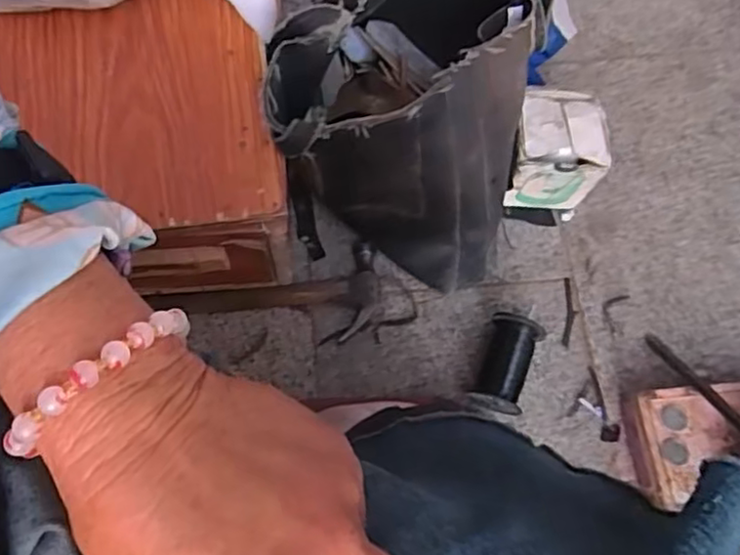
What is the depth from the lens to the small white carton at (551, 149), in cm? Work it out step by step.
Opposite edges: (555, 89), (555, 211)
True size across the view: about 13.9 cm
Size in pixels = 211 - 89 = 122 px
Focal length: about 640 px
Depth = focal length * true size / size in pixels = 640 * 13.9 / 122 = 72.9 cm
